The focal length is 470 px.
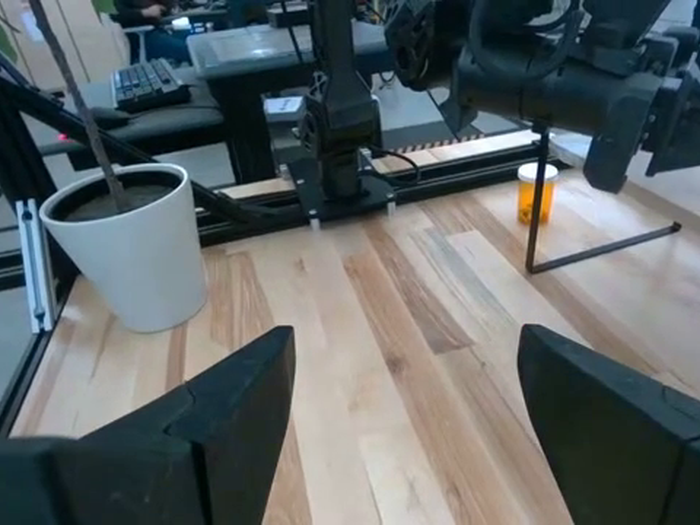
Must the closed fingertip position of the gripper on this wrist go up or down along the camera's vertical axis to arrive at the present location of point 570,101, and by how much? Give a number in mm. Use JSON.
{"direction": "up", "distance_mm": 115}

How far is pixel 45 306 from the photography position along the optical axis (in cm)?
52.6

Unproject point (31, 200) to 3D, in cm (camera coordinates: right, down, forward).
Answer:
(-37.2, -7.2, 55.2)

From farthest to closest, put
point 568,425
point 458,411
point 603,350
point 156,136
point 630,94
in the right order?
point 156,136, point 603,350, point 458,411, point 630,94, point 568,425

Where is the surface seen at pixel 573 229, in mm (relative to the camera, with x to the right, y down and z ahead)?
(275, -40, 566)

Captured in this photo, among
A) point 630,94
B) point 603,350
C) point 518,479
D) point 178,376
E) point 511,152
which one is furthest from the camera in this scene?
point 511,152

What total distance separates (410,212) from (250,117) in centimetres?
50.2

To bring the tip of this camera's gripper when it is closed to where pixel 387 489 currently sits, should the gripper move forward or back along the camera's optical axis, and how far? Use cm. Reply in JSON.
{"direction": "forward", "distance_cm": 21.1}

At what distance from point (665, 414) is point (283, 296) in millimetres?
477

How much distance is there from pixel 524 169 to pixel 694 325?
25.1 centimetres

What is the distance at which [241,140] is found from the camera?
1009 millimetres

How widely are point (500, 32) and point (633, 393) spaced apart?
30.3cm

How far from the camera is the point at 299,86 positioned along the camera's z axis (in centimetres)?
98.0

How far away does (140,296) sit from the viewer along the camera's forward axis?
1.528 ft

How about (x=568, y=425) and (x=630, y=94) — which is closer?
(x=568, y=425)

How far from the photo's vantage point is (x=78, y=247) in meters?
0.427

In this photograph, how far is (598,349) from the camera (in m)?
0.402

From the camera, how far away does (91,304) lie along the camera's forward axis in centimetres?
55.5

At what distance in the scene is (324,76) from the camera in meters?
0.560

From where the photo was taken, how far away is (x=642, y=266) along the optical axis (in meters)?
0.492

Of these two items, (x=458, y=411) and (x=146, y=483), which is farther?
(x=458, y=411)

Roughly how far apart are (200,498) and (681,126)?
310 millimetres

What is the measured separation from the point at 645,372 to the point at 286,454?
0.973 feet

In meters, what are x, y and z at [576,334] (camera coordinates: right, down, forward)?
(0.207, 0.066, 0.420)

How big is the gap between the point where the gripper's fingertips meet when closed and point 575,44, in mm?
252

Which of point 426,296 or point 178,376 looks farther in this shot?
point 426,296

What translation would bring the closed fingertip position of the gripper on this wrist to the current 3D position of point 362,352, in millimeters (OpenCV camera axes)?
(-2, 64, 326)
